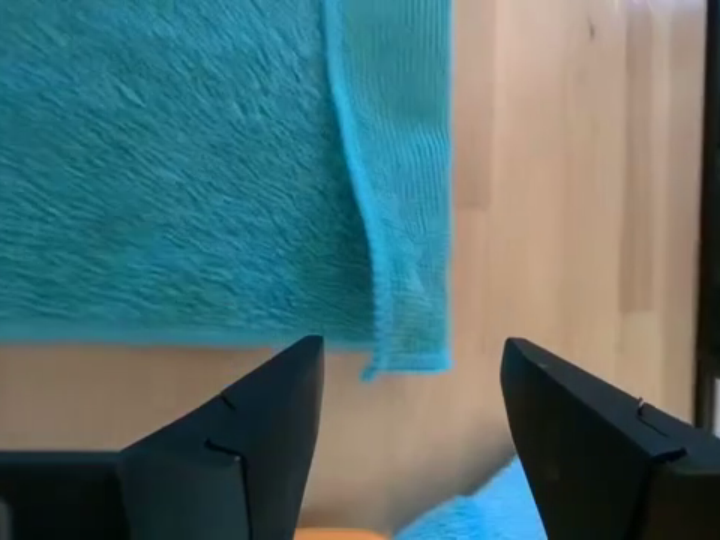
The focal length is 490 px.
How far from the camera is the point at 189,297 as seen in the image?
0.116 meters

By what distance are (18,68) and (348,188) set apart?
7.8 centimetres

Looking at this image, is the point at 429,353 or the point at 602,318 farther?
the point at 602,318

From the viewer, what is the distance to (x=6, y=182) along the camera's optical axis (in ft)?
0.316

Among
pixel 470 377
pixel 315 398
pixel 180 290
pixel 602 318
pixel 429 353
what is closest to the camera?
pixel 315 398

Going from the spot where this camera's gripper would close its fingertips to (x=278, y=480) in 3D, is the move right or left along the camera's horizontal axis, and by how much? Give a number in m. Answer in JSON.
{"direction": "left", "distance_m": 0.025}

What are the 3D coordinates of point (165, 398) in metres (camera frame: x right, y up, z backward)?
(-0.046, -0.030, -0.115)

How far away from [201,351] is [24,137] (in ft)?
0.192

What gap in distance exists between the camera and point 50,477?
0.115 feet

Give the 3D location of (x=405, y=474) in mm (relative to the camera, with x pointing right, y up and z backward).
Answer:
(15, -67, -157)

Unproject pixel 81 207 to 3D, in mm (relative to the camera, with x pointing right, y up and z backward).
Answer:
(-59, 13, -103)

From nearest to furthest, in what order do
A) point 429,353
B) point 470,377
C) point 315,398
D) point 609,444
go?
point 609,444 < point 315,398 < point 429,353 < point 470,377

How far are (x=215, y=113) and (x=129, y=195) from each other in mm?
29

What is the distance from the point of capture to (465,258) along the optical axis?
0.170 m

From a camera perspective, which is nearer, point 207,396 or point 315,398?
point 315,398

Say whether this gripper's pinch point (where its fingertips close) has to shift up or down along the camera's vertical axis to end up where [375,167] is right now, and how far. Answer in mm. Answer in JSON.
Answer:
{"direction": "up", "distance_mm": 50}

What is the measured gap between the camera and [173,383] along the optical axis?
0.379ft

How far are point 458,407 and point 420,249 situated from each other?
0.061 metres

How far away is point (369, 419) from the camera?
148mm

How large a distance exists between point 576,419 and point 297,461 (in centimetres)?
4.5

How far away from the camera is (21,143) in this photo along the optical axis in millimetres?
97

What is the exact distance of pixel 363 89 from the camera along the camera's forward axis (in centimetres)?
14.0

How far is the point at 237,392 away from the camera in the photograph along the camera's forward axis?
0.075m

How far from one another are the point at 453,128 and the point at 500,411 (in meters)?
0.106

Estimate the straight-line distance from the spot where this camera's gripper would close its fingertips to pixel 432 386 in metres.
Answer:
0.059

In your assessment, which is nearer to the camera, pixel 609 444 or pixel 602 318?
pixel 609 444

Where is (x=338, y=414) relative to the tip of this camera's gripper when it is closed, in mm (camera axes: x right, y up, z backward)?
(-19, -22, -33)
